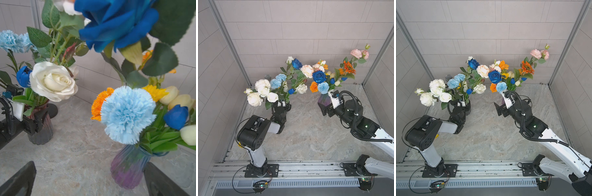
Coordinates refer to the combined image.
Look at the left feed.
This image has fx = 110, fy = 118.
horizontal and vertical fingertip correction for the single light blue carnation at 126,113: right: 43 millimeters and up: 18 millimeters
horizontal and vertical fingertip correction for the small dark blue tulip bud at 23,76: left: 130 millimeters and up: 35 millimeters
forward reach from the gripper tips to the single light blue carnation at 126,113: 49 millimeters
